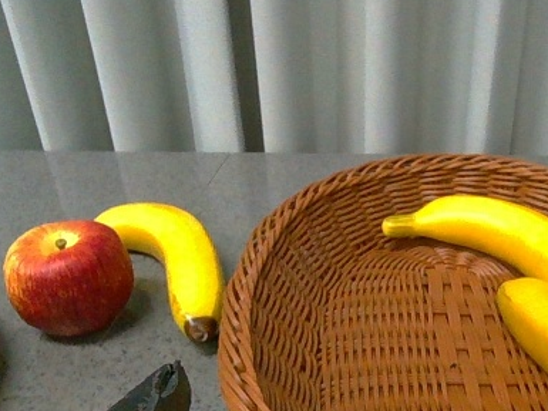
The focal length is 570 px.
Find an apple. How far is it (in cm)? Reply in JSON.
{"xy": [67, 269], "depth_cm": 32.7}
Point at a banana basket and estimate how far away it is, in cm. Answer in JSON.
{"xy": [385, 397], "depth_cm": 29.4}
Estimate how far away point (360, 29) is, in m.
0.589
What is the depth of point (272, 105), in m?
0.624
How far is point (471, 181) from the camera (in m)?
0.432
